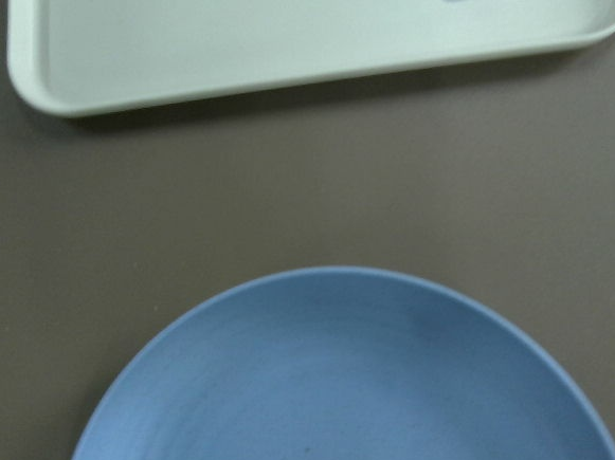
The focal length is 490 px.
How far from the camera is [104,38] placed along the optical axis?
0.836ft

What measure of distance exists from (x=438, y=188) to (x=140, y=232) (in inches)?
5.66

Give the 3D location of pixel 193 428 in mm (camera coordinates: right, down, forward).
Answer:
(-50, 87, 212)

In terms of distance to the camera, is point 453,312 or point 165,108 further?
point 165,108

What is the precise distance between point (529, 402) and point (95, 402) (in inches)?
7.46

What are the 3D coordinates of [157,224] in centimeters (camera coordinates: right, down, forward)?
(-7.3, -0.3, 23.7)

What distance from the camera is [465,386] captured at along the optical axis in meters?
0.203

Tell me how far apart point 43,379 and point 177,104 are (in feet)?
0.484

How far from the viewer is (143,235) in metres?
0.237

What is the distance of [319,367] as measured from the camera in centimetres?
21.3

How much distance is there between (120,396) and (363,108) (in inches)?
6.60

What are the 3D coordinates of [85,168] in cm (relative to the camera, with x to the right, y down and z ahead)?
(-11.2, -3.1, 24.6)

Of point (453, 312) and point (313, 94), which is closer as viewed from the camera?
point (453, 312)

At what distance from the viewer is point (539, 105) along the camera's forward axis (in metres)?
0.228

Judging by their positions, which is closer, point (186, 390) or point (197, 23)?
point (186, 390)

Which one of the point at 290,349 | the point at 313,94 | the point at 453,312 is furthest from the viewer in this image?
the point at 313,94

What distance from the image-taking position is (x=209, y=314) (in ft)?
0.654

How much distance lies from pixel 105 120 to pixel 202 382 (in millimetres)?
140

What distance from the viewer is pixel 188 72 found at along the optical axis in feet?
0.807

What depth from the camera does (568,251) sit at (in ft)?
0.709

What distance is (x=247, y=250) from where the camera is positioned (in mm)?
231

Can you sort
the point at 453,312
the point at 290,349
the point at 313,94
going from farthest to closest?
the point at 313,94
the point at 290,349
the point at 453,312

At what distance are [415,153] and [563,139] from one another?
0.220 feet
